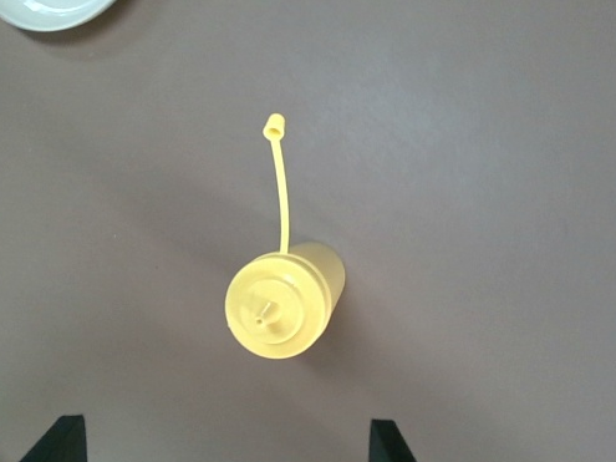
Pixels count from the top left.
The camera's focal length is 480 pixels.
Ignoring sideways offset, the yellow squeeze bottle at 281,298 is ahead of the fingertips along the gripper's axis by 11.4 centimeters.
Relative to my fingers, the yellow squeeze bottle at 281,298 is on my right.
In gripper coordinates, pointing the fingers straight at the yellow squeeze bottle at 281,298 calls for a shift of 2.2 centimeters to the right and 2.1 centimeters up.
